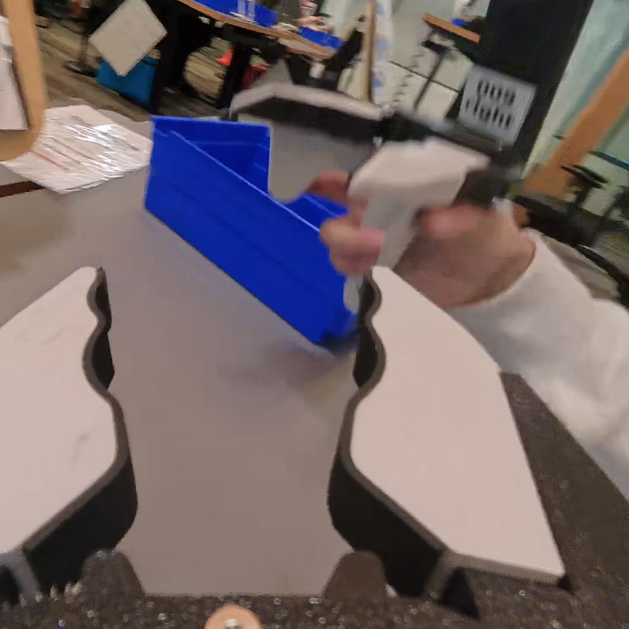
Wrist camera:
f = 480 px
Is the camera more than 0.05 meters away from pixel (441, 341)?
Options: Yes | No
Yes
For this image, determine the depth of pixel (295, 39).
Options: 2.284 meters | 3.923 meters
3.923 meters
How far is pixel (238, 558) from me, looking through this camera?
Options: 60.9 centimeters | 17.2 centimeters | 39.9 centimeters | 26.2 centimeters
26.2 centimeters
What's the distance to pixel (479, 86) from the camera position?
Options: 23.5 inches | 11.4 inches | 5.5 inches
11.4 inches
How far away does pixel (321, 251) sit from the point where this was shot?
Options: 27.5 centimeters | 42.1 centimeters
42.1 centimeters
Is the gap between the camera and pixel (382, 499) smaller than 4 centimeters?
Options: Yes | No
No
